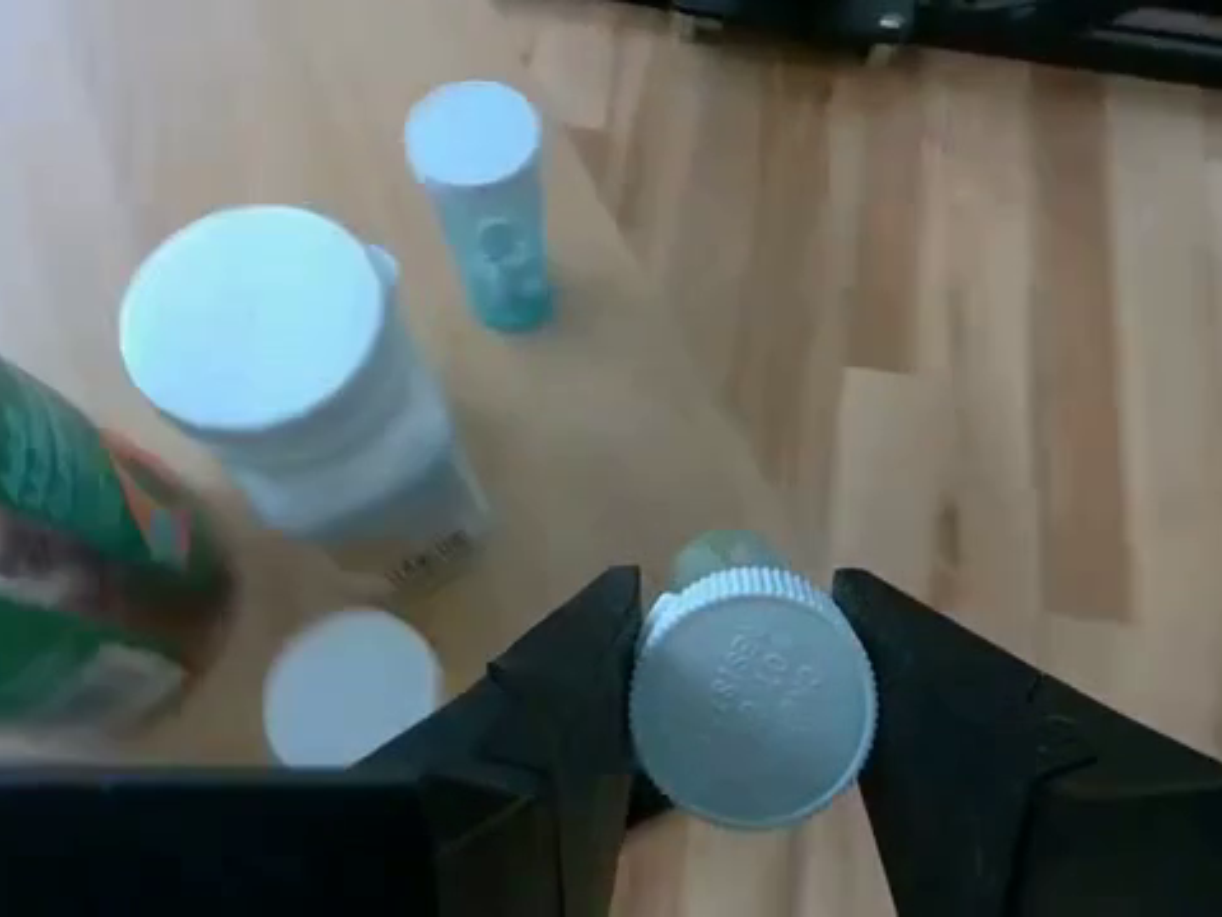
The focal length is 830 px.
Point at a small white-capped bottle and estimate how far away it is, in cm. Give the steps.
Location: (752, 694)
Endpoints: (690, 811), (811, 583)
Span in the image = sqrt((811 - 690)^2 + (811 - 583)^2) = 258 px
Real span: about 2.6 cm
Distance from the camera = focal length * real span / span in the image = 830 * 2.6 / 258 = 8.4 cm
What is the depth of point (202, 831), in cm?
3.4
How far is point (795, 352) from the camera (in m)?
0.380
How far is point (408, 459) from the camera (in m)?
0.139
